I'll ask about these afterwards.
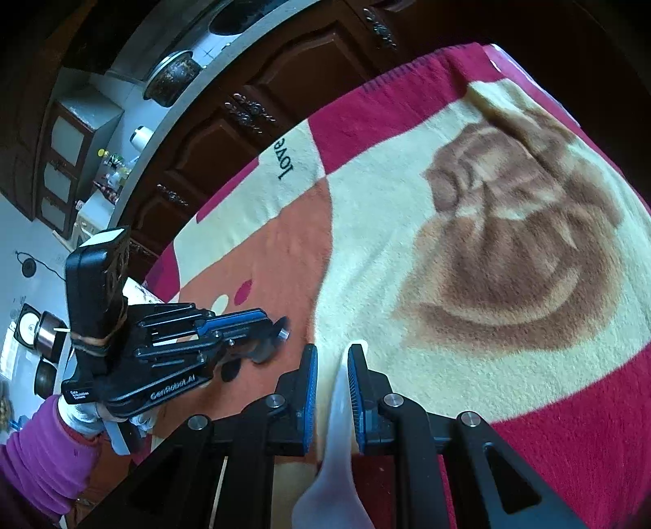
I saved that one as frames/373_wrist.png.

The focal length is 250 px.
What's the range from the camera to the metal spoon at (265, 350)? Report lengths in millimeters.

188 mm

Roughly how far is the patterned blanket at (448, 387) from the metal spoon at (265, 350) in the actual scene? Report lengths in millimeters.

135 mm

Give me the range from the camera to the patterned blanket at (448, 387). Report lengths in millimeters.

105 mm

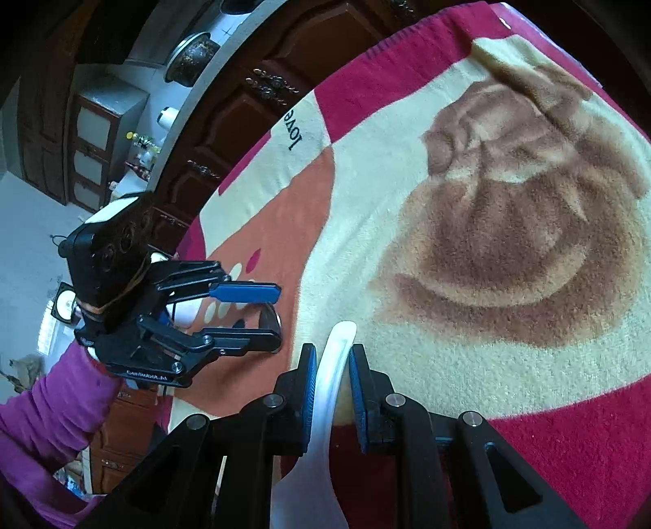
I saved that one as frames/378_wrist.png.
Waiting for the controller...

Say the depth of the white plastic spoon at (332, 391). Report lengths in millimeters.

112 mm

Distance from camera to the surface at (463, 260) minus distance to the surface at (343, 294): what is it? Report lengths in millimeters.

-48 mm

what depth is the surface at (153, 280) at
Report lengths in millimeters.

175 mm

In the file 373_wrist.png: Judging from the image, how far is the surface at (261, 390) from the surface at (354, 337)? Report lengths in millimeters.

89 mm

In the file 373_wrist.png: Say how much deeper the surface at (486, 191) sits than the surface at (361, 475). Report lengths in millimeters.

28 mm

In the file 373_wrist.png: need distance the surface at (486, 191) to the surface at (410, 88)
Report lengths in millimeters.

164 mm

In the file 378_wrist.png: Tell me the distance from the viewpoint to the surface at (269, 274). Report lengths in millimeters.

231 mm

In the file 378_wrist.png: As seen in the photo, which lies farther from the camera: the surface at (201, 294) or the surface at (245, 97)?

The surface at (245, 97)

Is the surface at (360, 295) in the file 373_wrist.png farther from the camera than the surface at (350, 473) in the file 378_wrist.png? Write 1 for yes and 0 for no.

1

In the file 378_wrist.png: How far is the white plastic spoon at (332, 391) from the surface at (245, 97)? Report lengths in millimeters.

772 mm

